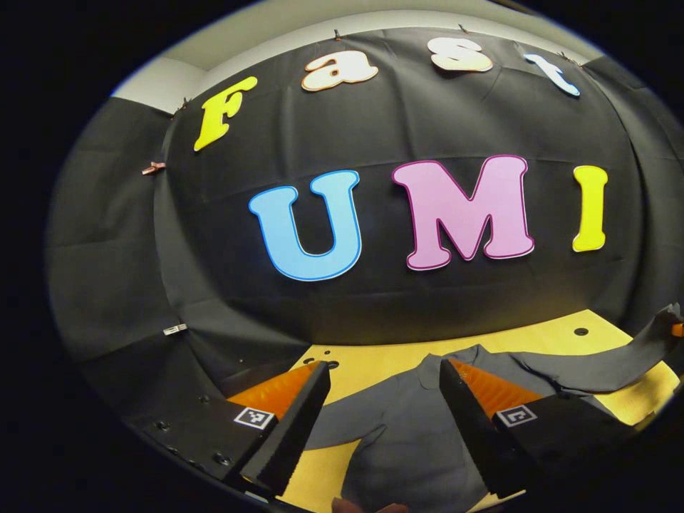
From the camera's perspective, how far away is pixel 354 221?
582 millimetres

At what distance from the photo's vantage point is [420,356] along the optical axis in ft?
1.95

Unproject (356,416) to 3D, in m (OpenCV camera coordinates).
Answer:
(0.013, 0.413, 0.402)

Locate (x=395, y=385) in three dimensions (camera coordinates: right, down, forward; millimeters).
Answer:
(120, 374, 483)

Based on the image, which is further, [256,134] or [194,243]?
[194,243]

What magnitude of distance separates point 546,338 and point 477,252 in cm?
39.8

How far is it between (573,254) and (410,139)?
1.971 feet

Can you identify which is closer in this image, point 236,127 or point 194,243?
point 236,127

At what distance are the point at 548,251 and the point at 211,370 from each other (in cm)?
124.7

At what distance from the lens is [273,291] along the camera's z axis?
2.351 feet

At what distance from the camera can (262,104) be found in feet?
1.82

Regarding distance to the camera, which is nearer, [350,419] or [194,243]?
[350,419]

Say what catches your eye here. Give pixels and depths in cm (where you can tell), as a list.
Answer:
- grey garment (412, 434)
- tabletop (383, 355): 65.3 cm

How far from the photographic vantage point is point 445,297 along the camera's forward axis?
574 mm

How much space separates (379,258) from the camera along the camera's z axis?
0.59 metres

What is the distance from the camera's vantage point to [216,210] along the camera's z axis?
27.32 inches

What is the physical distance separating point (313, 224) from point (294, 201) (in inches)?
3.55

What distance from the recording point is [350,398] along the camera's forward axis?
18.69 inches
